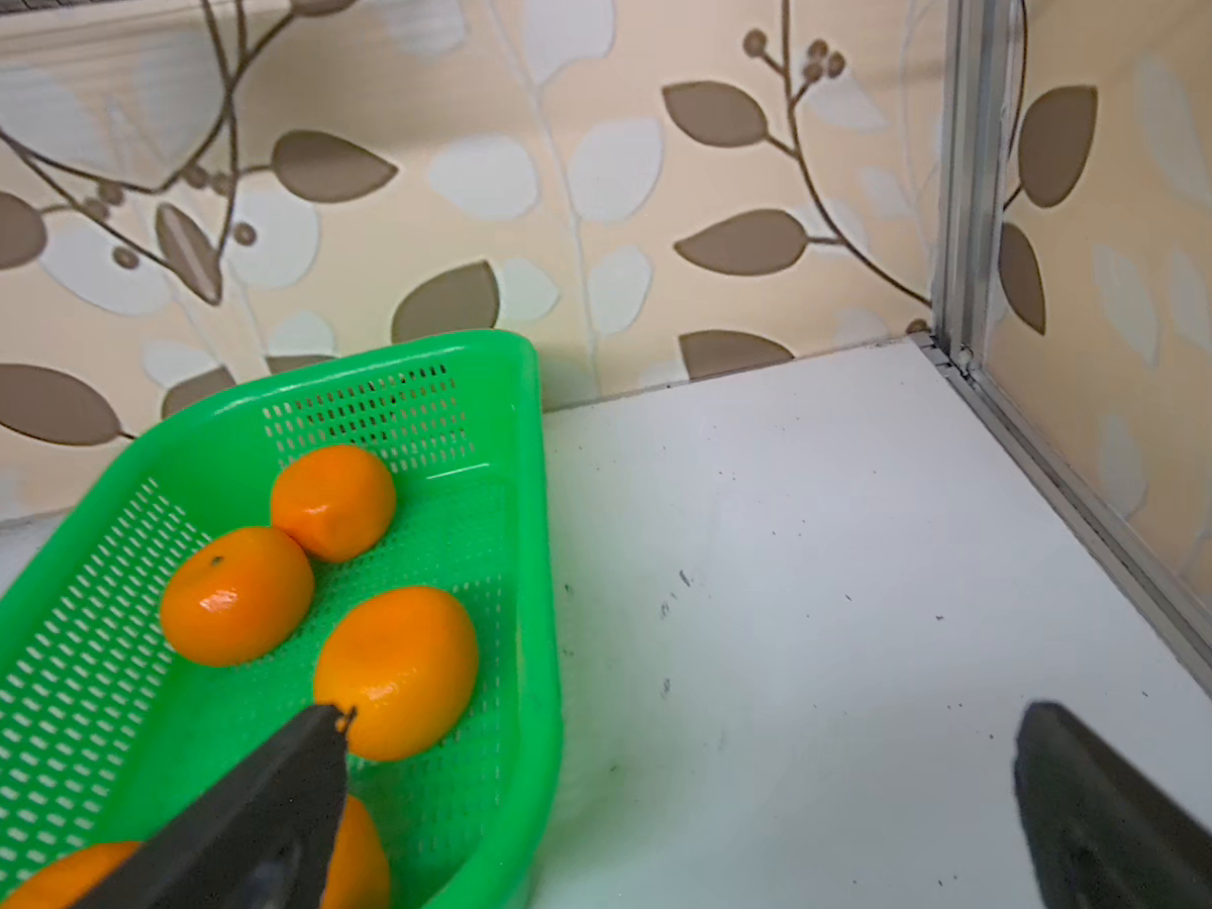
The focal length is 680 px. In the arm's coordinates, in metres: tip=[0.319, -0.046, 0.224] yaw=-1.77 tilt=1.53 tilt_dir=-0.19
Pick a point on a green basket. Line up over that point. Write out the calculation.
Green basket: pixel (67, 734)
Spot straight below the gripper: below the image
Offset right in the image: about -0.327 m
Offset up in the image: about 0.146 m
Image right, in the arm's axes = (cos(yaw), sin(yaw)) = (cos(-1.77), sin(-1.77)) = (-0.198, -0.980)
Image up, in the arm's axes = (-sin(yaw), cos(yaw)) = (0.980, -0.198)
Move = offset right * image right + offset up * image up = -0.327 * (-0.198, -0.980) + 0.146 * (0.980, -0.198) = (0.208, 0.292) m
Target = tip + move = (0.319, -0.046) + (0.208, 0.292) = (0.527, 0.246) m
Distance to move = sqrt(0.208^2 + 0.292^2) = 0.359 m
Lined up already (within 0.02 m)? 0.359 >= 0.02, so no
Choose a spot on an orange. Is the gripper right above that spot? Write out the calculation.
Orange: pixel (397, 659)
Spot straight below the gripper: below the image
Offset right in the image: about -0.163 m
Offset up in the image: about 0.162 m
Image right, in the arm's axes = (cos(yaw), sin(yaw)) = (cos(-1.77), sin(-1.77)) = (-0.198, -0.980)
Image up, in the arm's axes = (-sin(yaw), cos(yaw)) = (0.980, -0.198)
Move = offset right * image right + offset up * image up = -0.163 * (-0.198, -0.980) + 0.162 * (0.980, -0.198) = (0.191, 0.128) m
Target = tip + move = (0.319, -0.046) + (0.191, 0.128) = (0.510, 0.082) m
Distance to move = sqrt(0.191^2 + 0.128^2) = 0.230 m
Lined up (within 0.02 m)? 0.230 >= 0.02, so no
